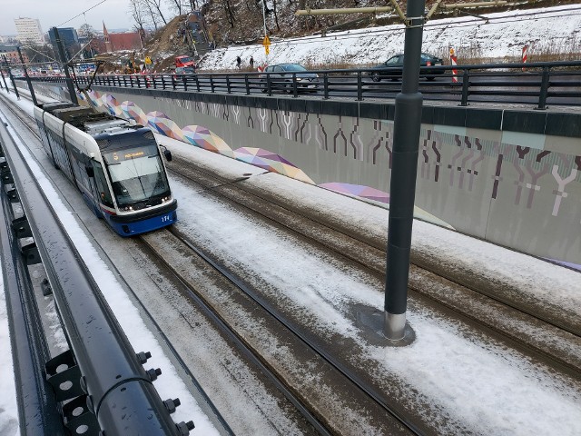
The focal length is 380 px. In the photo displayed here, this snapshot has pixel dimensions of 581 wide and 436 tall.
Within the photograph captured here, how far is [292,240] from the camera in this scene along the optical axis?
34.3ft

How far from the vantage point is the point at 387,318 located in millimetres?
6578

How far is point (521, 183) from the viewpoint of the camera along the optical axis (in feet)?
28.1

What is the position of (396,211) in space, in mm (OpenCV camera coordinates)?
(1586, -102, 5770)

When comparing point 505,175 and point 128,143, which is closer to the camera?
point 505,175

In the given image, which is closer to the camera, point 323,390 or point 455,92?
point 323,390

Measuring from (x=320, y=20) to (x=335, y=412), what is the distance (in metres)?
54.8

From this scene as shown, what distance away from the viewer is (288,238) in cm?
1059

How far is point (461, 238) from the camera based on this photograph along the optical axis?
9.88 m

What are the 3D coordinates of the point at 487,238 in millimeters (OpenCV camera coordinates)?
(4905, 507, 9555)

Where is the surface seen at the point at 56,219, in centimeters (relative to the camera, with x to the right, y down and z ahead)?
(-199, 1, 328)

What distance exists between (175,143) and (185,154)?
3982 mm

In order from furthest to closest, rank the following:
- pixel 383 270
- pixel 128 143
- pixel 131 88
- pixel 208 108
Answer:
pixel 131 88 > pixel 208 108 > pixel 128 143 > pixel 383 270

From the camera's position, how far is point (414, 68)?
4957mm

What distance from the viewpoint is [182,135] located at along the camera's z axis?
24297 mm

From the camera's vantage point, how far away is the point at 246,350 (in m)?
6.58

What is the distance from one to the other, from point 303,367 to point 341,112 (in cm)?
886

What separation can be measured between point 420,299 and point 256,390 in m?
3.80

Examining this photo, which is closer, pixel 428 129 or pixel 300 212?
pixel 428 129

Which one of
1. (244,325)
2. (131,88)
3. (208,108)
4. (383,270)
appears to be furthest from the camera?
(131,88)

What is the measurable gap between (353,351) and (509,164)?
18.5 feet

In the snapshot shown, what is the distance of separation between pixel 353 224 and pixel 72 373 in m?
9.40

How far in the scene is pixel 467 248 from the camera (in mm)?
9375
